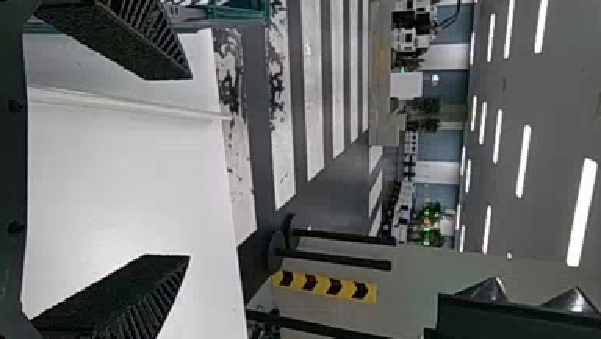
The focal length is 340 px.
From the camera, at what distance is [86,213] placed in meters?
0.36

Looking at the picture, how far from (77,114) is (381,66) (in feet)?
23.13

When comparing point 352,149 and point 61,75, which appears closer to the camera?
point 61,75

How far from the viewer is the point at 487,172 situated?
27.795 feet

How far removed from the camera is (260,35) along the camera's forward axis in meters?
2.24

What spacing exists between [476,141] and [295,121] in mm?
9619

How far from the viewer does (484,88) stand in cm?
971.1

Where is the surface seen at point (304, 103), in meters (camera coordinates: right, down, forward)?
(0.038, -0.594, 3.066)

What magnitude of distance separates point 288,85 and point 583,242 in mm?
3392

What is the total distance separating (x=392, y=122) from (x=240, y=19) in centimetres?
769.8

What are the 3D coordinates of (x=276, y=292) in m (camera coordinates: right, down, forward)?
(-0.187, 0.965, 2.655)

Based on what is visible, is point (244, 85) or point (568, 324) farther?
point (244, 85)

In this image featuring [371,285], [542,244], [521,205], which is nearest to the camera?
[371,285]

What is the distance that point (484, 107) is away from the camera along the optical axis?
31.141 ft

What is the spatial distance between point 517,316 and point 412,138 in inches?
511.69

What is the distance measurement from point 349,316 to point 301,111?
172.1cm

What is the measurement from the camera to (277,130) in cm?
257.5

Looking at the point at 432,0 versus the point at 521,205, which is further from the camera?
the point at 432,0

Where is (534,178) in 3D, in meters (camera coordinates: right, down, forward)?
(3.560, 0.144, 5.011)

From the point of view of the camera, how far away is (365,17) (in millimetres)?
5540

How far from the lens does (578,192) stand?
11.698 feet

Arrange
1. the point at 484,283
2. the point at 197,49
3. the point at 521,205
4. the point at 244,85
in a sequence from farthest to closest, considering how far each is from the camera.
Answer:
1. the point at 521,205
2. the point at 244,85
3. the point at 484,283
4. the point at 197,49

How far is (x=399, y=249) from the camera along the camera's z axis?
9.527ft
